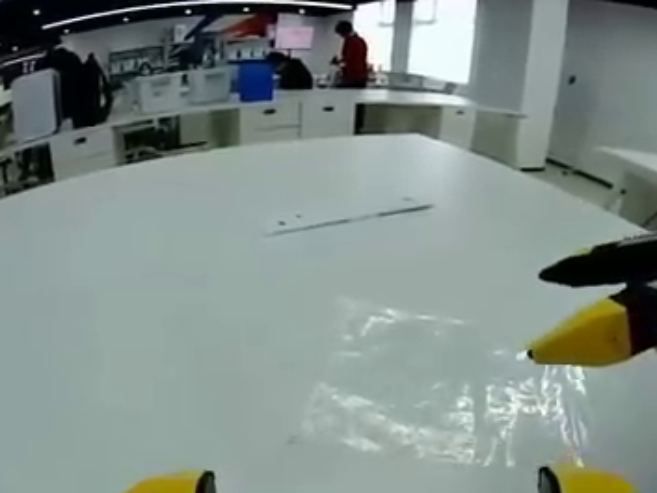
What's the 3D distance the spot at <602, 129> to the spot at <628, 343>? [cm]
about 534.8cm
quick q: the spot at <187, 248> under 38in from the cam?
yes
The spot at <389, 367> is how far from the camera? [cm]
about 31.8cm
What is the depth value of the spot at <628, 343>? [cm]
about 13.5cm
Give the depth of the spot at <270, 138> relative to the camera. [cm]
about 254.9cm
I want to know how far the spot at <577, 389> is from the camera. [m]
about 0.283m
